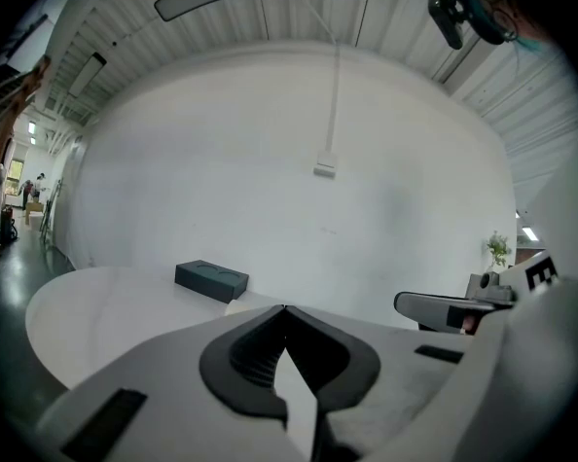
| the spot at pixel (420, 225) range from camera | 551 millimetres |
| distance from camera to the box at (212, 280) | 422 millimetres |
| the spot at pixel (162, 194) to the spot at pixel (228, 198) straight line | 405 millimetres |
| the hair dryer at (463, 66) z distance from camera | not in frame |
